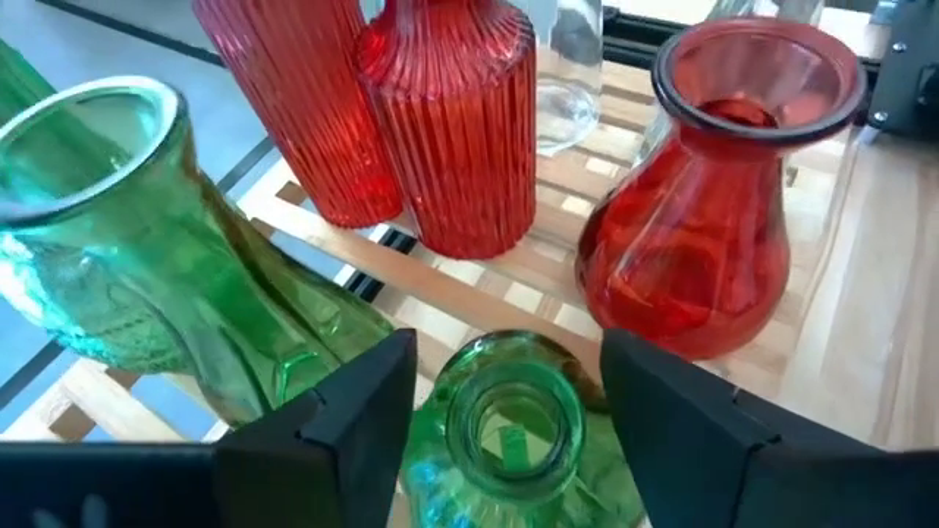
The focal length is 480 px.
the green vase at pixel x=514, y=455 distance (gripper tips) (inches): 1.0
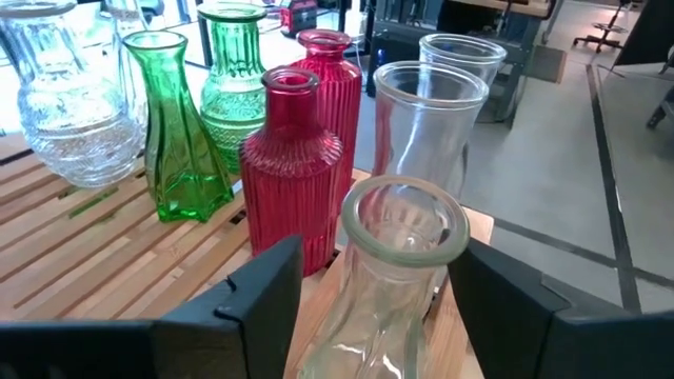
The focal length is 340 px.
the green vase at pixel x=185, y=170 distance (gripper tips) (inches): 7.4
